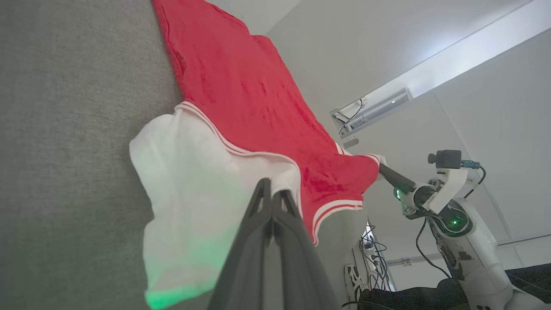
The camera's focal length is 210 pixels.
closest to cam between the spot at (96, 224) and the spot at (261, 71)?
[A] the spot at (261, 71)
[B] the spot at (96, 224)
B
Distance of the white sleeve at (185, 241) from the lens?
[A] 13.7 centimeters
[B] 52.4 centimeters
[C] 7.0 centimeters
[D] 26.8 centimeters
A
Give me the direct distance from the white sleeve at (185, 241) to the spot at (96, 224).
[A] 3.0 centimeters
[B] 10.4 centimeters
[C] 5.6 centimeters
C
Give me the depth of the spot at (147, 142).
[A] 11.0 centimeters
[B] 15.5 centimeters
B
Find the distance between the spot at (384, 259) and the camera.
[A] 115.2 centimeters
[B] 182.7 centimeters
A
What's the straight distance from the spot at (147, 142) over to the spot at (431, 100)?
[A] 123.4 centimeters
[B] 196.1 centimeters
A
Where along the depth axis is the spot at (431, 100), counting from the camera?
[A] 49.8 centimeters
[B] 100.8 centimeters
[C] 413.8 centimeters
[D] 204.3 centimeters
B
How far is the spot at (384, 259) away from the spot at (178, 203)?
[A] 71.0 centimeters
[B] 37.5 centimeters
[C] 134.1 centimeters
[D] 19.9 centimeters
C
